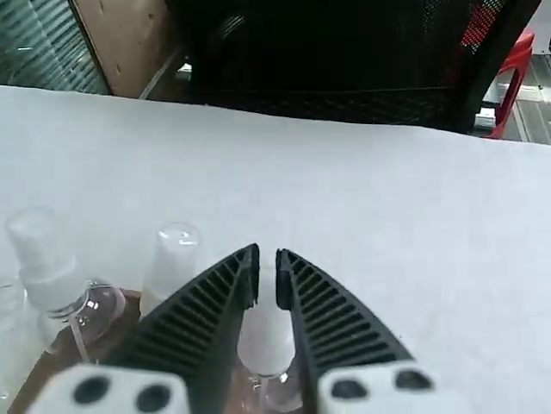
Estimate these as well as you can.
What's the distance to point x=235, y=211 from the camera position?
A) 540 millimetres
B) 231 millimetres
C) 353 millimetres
C

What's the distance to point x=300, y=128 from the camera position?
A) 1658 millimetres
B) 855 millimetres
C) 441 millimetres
C

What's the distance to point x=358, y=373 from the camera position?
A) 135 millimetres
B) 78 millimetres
B

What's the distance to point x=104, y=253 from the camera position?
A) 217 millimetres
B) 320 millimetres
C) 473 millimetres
B

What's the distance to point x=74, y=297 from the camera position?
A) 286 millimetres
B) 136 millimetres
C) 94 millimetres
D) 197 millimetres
D

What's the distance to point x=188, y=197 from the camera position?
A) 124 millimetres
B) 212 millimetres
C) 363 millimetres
C

